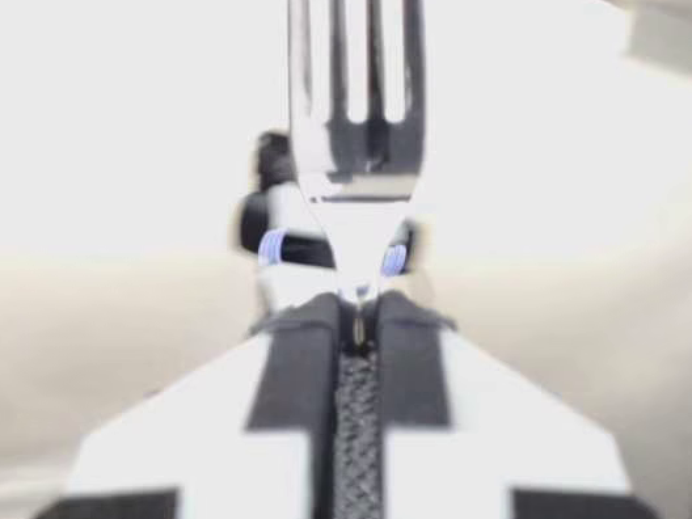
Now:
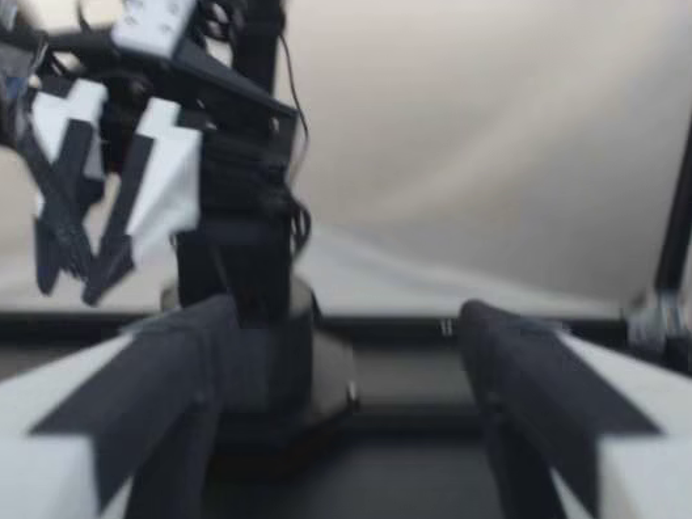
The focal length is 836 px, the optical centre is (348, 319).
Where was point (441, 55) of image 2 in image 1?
[486, 343]
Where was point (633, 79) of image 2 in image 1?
[670, 395]
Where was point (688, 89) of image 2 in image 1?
out of view
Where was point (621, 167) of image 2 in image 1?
[650, 477]
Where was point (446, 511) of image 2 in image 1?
out of view
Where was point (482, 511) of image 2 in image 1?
out of view
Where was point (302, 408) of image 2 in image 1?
out of view
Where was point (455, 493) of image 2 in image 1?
out of view
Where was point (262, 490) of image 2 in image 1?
out of view
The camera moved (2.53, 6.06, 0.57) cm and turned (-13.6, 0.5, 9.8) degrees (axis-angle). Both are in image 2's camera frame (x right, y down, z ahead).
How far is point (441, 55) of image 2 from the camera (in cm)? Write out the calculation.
In image 1: (486, 343)
Lens distortion: small
Without the rotation = (486, 343) rotated by (13.6, -0.5, -9.8) degrees = (467, 119)
Parallax in y = 119 - 55 = 64 px
Pixels from centre = 119 - 319 = -200 px
Depth = (focal length * move down - pixels from centre * move ahead) / parallax = (836 * 6.06 - (-200) * 0.57) / 64 = (5066.16 - (-114)) / 64 = 5180.16 / 64 = 80.9 cm
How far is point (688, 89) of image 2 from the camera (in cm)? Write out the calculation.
In image 1: out of view, so can't triangulate
Estimated depth ≈ 81.3 cm
